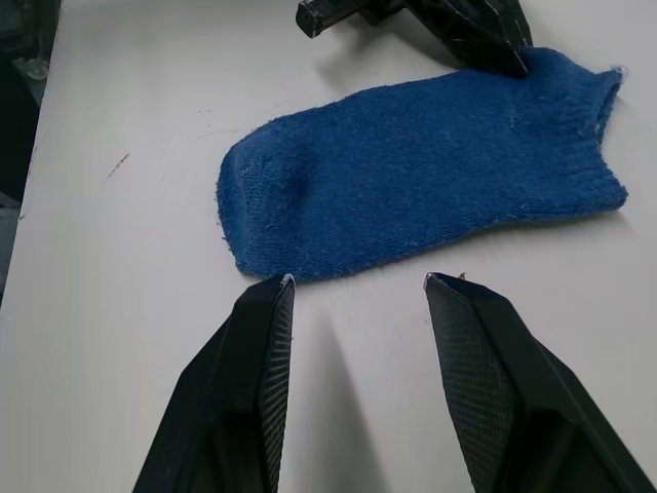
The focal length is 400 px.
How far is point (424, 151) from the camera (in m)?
0.152
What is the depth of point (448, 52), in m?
0.186
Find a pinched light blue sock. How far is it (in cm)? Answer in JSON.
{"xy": [377, 177], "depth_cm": 14.7}
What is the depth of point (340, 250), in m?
0.135
